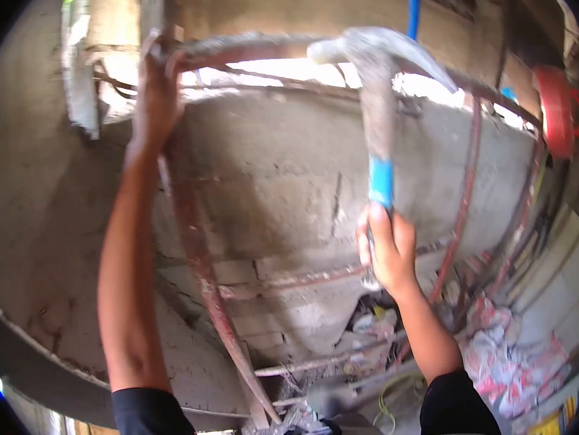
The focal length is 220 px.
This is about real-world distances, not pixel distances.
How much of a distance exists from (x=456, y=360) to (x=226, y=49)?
553 millimetres

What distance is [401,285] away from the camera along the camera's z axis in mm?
231

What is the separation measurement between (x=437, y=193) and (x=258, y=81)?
496mm

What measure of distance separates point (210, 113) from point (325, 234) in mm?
354

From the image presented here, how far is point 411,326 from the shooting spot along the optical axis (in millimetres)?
255

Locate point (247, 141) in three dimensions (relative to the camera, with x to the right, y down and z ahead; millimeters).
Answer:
(-67, -120, 337)

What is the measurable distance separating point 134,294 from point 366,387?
1.356m

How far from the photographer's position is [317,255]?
558 mm

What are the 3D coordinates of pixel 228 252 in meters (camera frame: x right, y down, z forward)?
(-0.139, 0.080, 0.496)

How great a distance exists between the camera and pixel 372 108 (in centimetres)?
15.9

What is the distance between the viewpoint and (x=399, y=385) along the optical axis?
0.940m

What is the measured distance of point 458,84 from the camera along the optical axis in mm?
282

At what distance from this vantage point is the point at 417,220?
0.540 metres

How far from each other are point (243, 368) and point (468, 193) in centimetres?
73.7

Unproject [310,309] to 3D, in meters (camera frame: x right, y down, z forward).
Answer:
(0.072, 0.323, 0.743)

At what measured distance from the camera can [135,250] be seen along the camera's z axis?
18.3cm

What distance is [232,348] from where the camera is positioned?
1.491 feet
